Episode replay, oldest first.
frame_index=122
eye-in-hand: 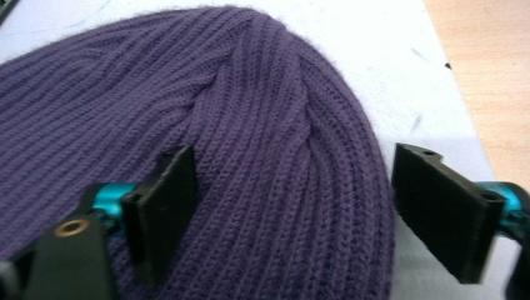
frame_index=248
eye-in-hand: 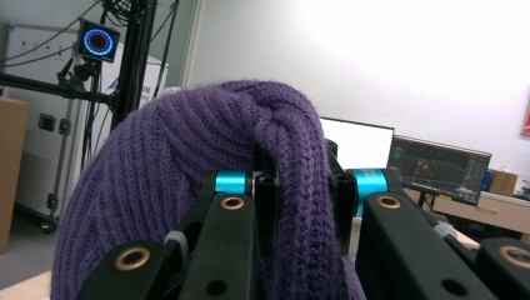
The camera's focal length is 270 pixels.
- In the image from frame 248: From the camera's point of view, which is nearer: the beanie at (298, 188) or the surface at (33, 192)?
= beanie at (298, 188)
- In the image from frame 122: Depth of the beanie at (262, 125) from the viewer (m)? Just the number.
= 0.092
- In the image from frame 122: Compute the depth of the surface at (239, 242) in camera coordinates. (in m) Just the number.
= 0.077
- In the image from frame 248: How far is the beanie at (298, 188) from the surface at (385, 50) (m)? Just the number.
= 3.227
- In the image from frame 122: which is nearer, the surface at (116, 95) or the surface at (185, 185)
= surface at (185, 185)
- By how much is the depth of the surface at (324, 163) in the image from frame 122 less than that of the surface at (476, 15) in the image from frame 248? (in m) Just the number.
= 2.545
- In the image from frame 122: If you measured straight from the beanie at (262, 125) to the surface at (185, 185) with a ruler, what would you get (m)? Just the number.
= 0.032
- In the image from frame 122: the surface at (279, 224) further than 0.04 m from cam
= Yes
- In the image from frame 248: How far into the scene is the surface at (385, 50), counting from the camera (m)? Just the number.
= 2.857
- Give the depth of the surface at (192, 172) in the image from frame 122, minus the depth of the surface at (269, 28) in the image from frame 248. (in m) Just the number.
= -3.140
